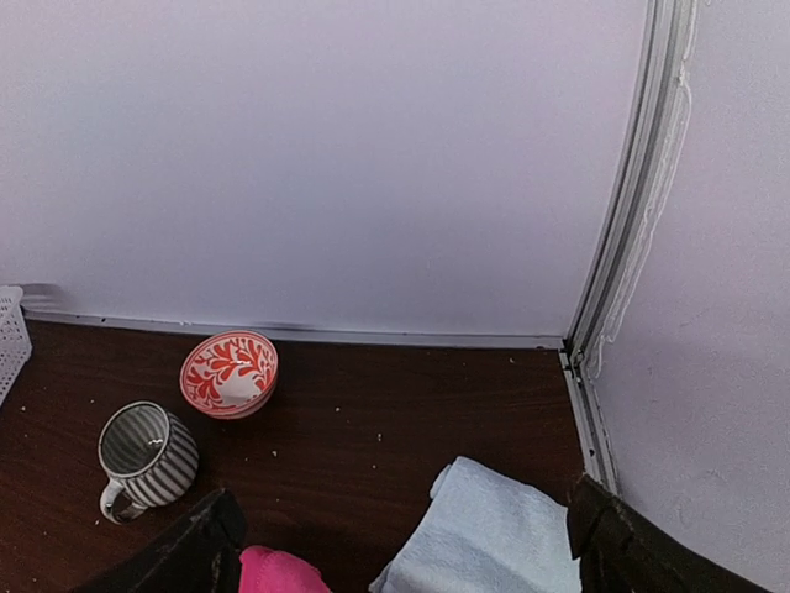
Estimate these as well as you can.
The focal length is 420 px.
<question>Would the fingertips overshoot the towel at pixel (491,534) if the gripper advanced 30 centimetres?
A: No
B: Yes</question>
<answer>B</answer>
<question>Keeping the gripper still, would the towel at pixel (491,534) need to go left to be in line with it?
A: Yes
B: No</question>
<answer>A</answer>
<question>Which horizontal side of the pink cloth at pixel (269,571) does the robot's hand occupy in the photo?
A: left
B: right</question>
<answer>B</answer>
